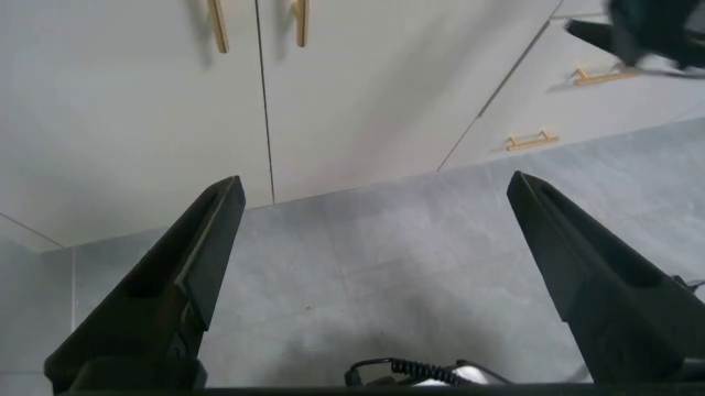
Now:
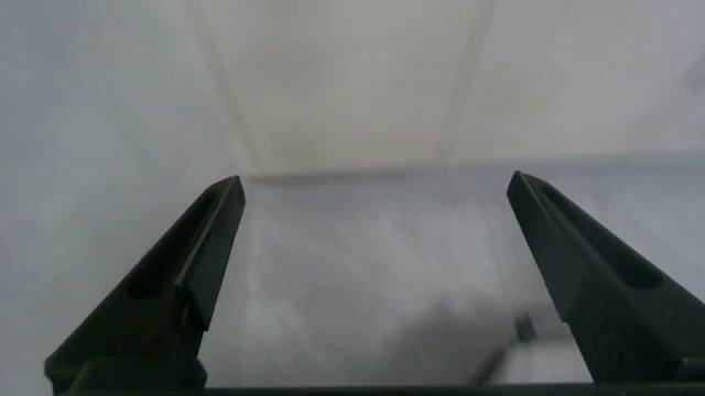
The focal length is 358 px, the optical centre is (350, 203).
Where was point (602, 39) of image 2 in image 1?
[385, 91]
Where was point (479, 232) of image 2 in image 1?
[322, 254]
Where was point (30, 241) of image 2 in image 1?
out of view
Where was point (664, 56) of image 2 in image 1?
[447, 97]
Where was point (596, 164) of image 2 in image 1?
[419, 174]
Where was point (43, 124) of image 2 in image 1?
out of view
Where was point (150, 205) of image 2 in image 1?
out of view
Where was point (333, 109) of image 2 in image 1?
[113, 181]
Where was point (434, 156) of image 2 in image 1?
[258, 196]
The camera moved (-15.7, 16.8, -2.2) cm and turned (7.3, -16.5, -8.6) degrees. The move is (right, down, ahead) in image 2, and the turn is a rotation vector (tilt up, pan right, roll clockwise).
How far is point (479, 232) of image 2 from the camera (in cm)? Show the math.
Match in image 1: (322, 254)
Lens distortion: small
Without the rotation = (322, 254) rotated by (-7.3, 16.5, 8.6) degrees = (415, 306)
Disparity in y = 306 - 232 = 74 px
Pixels from centre = 306 - 203 = 103 px
Depth = (focal length × move down - pixels from centre × move ahead) / disparity = (358 × 16.8 - 103 × (-2.2)) / 74 = (6014.4 - (-226.6)) / 74 = 6241 / 74 = 84.3 cm
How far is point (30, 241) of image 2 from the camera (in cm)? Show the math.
Match in image 1: out of view, so can't triangulate
Depth ≈ 26.0 cm
